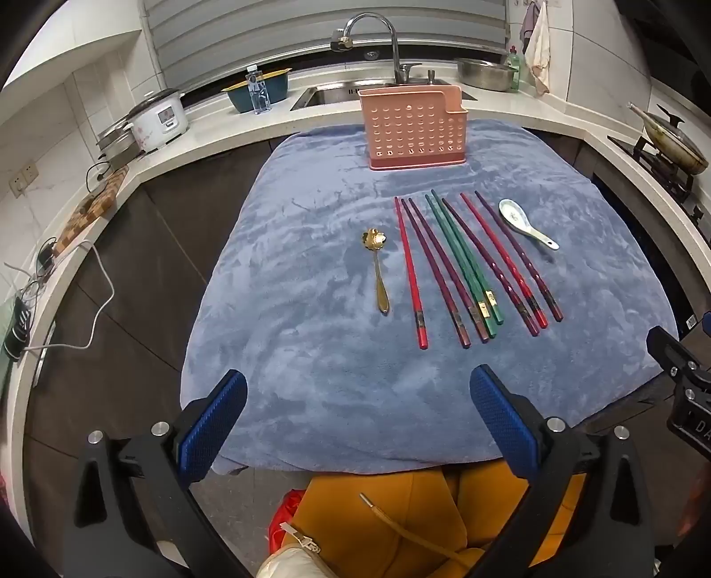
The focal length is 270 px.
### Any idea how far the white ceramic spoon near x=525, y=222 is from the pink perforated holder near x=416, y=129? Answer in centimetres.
23.6

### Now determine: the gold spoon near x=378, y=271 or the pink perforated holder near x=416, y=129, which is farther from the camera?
pink perforated holder

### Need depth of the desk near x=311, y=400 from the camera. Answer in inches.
8.9

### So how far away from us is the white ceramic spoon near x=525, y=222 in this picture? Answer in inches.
12.8

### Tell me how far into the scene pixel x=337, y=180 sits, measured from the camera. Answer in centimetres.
45.5

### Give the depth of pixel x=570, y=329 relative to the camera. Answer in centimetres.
23.0

